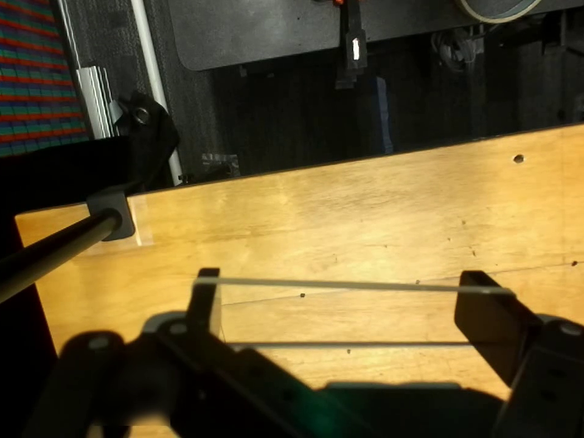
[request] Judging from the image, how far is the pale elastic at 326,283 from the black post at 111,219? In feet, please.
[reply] About 0.8 ft apart.
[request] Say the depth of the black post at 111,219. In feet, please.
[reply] It's roughly 1.6 ft from the lens.
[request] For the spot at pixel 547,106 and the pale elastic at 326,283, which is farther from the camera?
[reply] It would be the spot at pixel 547,106.
